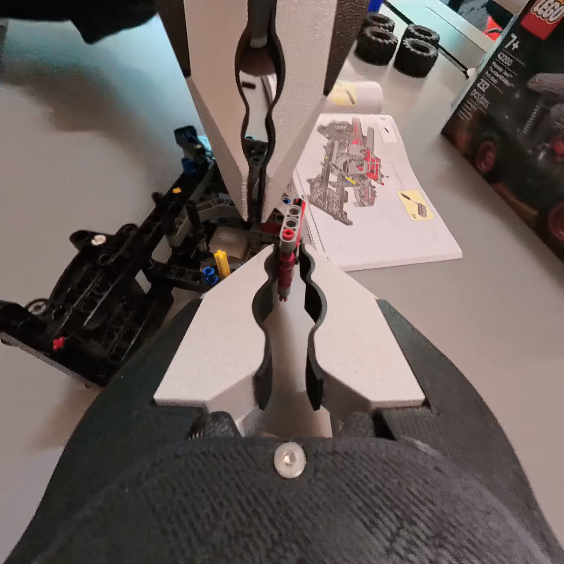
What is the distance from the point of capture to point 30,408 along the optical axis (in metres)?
0.14

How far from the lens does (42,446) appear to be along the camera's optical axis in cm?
13.2

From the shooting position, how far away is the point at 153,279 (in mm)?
132

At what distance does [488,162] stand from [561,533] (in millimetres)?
292

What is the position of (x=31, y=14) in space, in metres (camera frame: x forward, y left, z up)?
(0.216, 0.202, 0.217)

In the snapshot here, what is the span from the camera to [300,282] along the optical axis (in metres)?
0.19

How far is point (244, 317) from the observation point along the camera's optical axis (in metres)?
0.09

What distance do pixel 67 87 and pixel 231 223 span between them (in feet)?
0.80

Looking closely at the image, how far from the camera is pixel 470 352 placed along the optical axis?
0.601ft

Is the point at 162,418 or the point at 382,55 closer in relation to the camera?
the point at 162,418

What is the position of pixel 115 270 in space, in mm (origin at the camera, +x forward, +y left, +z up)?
(108, 65, 5)

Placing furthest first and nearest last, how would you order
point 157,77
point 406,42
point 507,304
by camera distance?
1. point 406,42
2. point 157,77
3. point 507,304

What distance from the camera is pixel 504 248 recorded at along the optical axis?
0.768ft

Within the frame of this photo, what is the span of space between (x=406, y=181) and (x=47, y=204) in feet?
0.97

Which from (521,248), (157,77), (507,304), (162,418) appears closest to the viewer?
(162,418)

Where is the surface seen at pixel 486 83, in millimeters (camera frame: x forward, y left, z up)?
(251, -201, 195)

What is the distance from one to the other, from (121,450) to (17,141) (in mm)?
277

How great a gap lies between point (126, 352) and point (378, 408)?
0.336 ft

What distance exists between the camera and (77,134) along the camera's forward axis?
227 mm

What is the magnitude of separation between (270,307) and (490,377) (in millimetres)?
164

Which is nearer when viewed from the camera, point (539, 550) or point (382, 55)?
point (539, 550)

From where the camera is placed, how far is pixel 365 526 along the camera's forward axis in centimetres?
4.3
